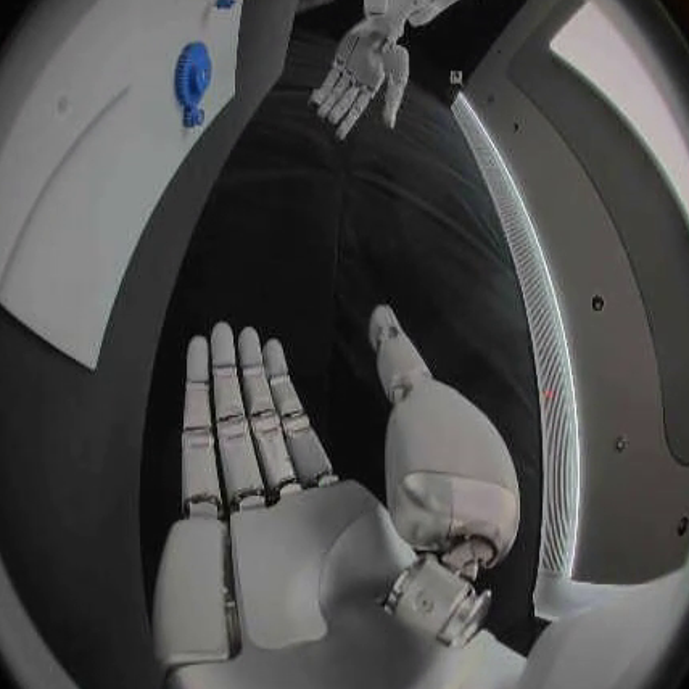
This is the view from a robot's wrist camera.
Which is at less depth: pixel column 512, row 240 or pixel column 501, row 290?
A: pixel column 512, row 240
B: pixel column 501, row 290
B
Which is at less depth: pixel column 464, row 240 or pixel column 482, row 179?
A: pixel column 464, row 240
B: pixel column 482, row 179
A
What is the distance between the camera and pixel column 514, row 219?
A: 4.2 ft
B: 11.4 ft
C: 6.9 ft
D: 18.8 ft
A
Pixel column 498, row 214 and pixel column 512, row 240: distance?
A: 0.8 ft
B: 1.4 ft
C: 0.5 ft
A
What depth does the camera see pixel column 503, row 211 at?
A: 4.4 ft
B: 2.0 ft
A
Estimate how far pixel column 482, row 179 lies from pixel column 503, row 211 in the physical scene.
A: 0.6 ft
B: 1.1 ft
C: 2.2 ft
D: 4.4 ft
B
Depth of pixel column 498, row 214 from the viewer?
A: 10.8 ft
B: 4.5 ft
C: 7.0 ft
B
Measure how far pixel column 501, row 290 and pixel column 464, row 240 are from each other.
A: 1.1 ft
B: 0.4 ft
C: 0.7 ft
A
